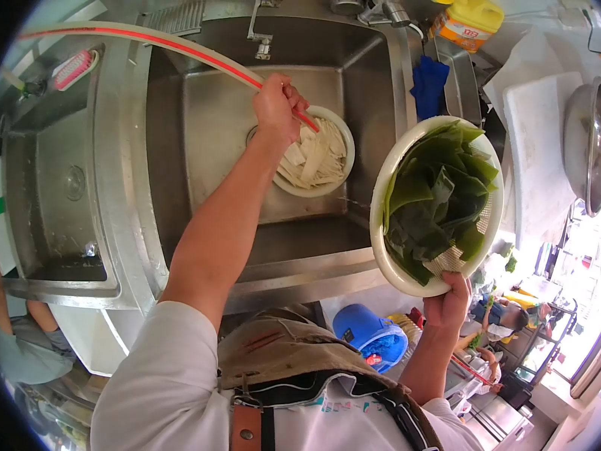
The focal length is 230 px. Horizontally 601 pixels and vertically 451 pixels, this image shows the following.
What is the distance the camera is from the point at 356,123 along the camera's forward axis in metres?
0.602

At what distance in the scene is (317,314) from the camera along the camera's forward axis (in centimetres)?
55.0

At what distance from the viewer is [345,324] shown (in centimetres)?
135.4

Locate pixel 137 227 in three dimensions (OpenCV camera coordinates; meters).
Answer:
(-0.307, 0.005, 0.357)

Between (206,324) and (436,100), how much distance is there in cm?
54.5

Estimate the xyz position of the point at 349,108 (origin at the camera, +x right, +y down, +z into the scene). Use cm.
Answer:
(14.2, -35.2, 62.0)

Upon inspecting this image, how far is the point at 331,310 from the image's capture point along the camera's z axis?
1.501 meters

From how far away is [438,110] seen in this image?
378 millimetres

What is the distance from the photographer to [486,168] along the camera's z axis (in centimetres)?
23.4

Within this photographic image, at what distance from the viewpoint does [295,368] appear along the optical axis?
191 mm

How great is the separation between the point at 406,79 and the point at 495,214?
33.9 centimetres

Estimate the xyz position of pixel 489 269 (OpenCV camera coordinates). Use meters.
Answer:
(1.920, 0.470, 1.762)

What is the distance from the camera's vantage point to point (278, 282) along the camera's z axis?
455mm

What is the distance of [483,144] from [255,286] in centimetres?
46.9

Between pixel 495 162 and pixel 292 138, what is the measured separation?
1.039ft

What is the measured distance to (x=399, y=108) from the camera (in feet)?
1.353
